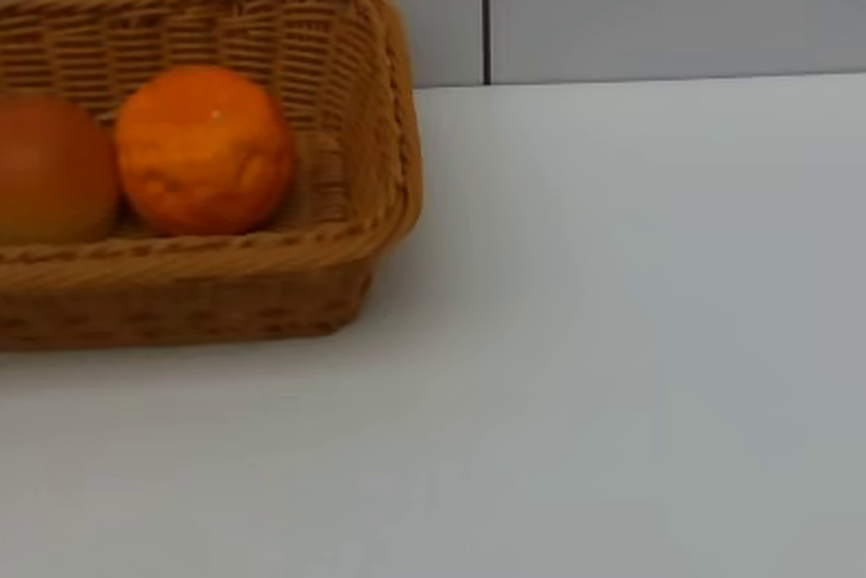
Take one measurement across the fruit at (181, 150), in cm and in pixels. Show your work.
Actual size ≈ 6.8 cm
Edges: (118, 150), (293, 150)
Apparent size = 293 - 118 = 175 px
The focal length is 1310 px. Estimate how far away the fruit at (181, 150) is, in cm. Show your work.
Depth = focal length · actual size / apparent size = 1310 · 6.8 / 175 = 50.9 cm
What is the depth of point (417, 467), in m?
0.486
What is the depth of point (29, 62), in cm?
58.6
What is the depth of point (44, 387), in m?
0.514
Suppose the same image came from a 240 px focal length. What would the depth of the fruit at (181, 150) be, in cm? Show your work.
Depth = focal length · actual size / apparent size = 240 · 6.8 / 175 = 9.3 cm
